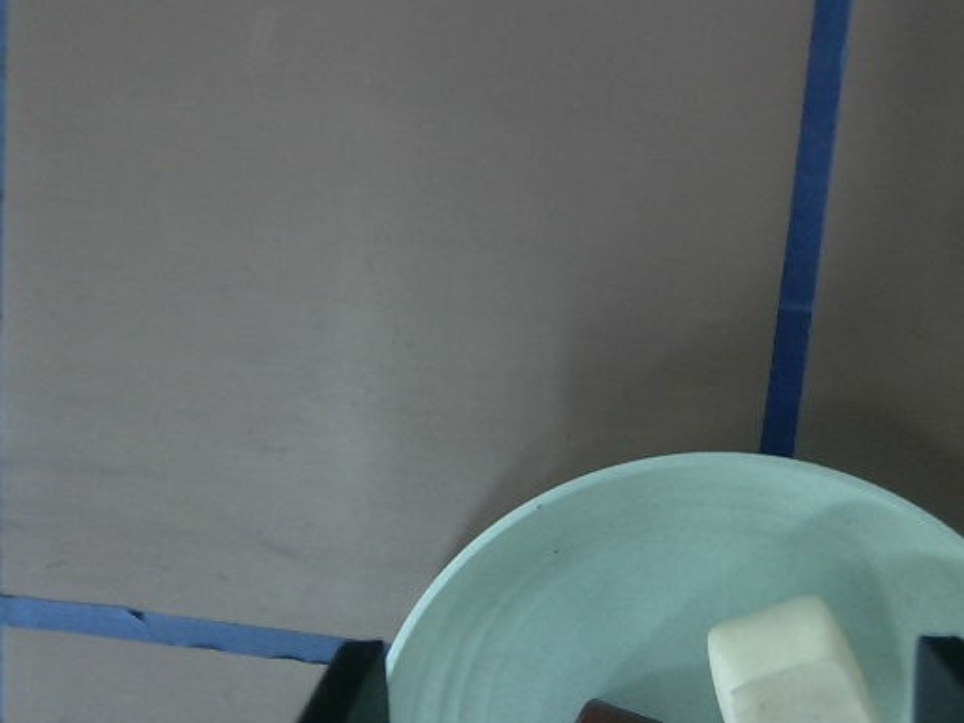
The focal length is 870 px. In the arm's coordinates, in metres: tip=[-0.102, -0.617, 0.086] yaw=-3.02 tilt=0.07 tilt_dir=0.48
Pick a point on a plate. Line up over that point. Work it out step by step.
Plate: at (592, 594)
Where the gripper would land: (642, 509)
Error right in the picture ≈ -0.015 m
Error up in the picture ≈ -0.028 m
Picture right, in the arm's axes = (cos(yaw), sin(yaw)) = (cos(-3.02), sin(-3.02)) = (-0.993, -0.121)
Picture up, in the arm's axes = (-sin(yaw), cos(yaw)) = (0.121, -0.993)
Move = error right × picture right + error up × picture up = -0.015 × (-0.993, -0.121) + (-0.028) × (0.121, -0.993) = (0.012, 0.030) m
Goal = tip + move = (-0.102, -0.617) + (0.012, 0.030) = (-0.090, -0.587) m
Length of the move = √(0.012² + 0.030²) = 0.032 m
Lined up before the move (within 0.02 m)? 0.032 ≥ 0.02, so no
